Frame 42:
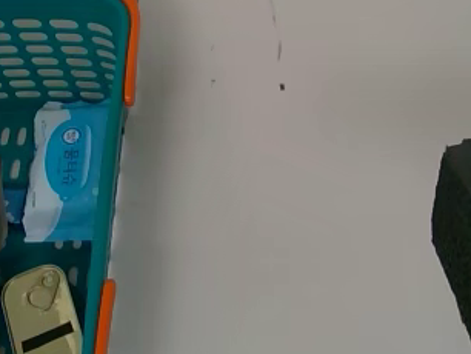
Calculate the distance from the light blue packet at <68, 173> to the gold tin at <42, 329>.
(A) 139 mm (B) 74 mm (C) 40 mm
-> A
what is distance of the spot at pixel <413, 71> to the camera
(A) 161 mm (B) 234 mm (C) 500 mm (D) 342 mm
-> C
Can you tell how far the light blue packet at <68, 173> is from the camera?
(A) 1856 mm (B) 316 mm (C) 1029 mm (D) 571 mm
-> D
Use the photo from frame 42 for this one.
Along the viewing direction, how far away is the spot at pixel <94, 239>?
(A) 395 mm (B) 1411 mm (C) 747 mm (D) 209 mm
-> A
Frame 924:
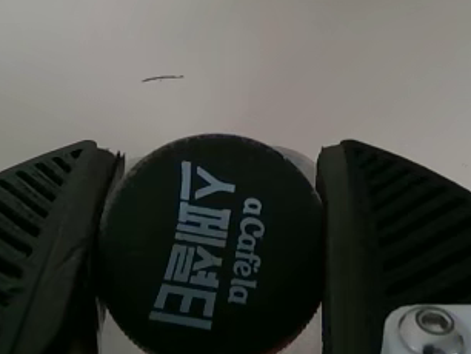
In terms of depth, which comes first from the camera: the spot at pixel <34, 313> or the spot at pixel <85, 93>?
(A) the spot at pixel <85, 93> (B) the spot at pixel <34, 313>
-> B
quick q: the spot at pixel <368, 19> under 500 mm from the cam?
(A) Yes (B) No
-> A
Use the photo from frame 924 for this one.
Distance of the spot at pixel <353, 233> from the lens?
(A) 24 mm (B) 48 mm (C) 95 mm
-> C
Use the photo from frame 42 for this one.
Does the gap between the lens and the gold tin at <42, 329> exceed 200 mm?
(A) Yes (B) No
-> A
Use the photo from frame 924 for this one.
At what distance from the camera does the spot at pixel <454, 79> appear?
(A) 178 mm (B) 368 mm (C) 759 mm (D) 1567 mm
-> B
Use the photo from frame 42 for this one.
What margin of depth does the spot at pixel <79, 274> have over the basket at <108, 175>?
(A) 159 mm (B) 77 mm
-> A
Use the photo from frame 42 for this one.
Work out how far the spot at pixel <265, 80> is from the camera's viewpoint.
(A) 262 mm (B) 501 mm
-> B
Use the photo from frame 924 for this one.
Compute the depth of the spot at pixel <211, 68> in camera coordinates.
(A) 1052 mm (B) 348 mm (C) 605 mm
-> B
